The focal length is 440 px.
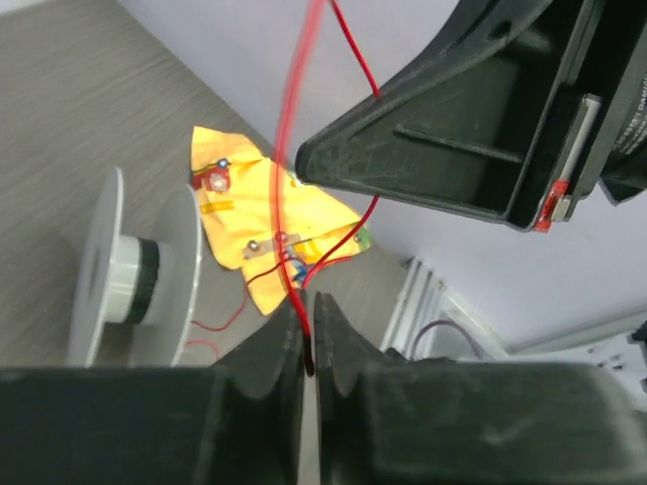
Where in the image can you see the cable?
(278, 160)

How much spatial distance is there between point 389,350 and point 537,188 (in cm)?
57.2

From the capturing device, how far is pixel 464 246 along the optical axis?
2.551 feet

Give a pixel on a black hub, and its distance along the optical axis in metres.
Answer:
[140,280], 0.375 metres

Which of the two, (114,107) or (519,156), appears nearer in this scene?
(519,156)

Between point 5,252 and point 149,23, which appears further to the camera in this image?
point 149,23

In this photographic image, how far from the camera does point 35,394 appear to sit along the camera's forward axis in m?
0.032

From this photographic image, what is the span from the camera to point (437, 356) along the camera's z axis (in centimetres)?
75.5

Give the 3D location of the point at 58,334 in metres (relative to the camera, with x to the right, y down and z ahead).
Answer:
(-0.272, 0.095, 0.439)

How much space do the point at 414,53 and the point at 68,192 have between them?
1.604 ft

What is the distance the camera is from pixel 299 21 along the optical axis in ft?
2.111

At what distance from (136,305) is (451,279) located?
2.005ft

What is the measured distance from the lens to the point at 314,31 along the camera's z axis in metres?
0.644

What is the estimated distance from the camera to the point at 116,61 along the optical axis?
641mm

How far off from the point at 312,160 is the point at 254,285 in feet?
1.548

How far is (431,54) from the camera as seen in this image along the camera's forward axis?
16.3 cm

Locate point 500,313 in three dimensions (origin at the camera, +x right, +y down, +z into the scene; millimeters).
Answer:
(340, 137, 840)

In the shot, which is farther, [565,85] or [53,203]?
[53,203]

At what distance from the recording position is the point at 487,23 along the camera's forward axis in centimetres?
15.0
